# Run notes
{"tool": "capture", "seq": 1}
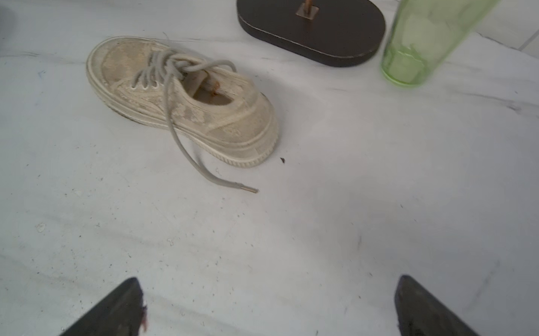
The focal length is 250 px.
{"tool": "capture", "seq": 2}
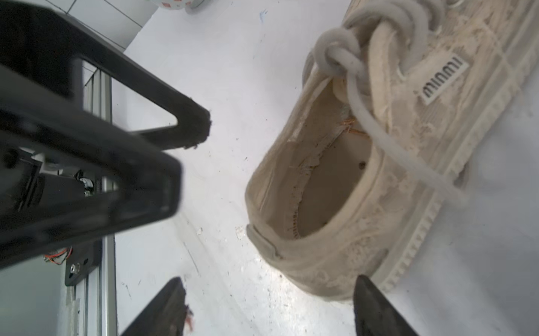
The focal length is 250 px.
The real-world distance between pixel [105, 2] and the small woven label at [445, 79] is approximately 557 mm.
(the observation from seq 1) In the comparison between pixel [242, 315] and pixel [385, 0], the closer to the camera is pixel [242, 315].
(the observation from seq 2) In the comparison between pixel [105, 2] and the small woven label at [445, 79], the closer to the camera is the small woven label at [445, 79].
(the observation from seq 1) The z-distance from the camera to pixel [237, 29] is 371 mm.
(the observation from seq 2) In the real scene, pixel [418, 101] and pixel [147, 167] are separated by 103 mm, point to point.
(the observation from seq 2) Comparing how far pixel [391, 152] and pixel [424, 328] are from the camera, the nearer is pixel [391, 152].
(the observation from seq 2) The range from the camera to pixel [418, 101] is 103 mm.
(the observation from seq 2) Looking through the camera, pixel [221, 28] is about 317 mm away.
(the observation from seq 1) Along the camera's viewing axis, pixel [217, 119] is 236 mm out.
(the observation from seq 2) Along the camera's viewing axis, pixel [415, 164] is 98 mm out.
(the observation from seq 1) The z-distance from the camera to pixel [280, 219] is 269 mm.
